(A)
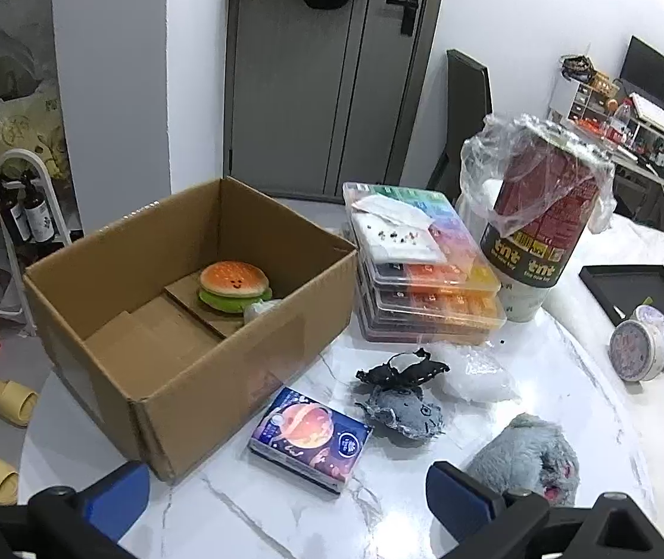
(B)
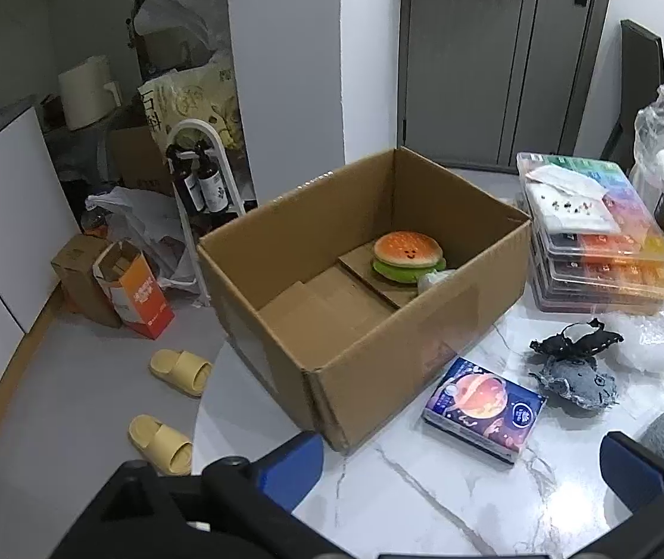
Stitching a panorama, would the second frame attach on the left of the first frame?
Yes
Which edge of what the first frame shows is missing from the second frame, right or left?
Right
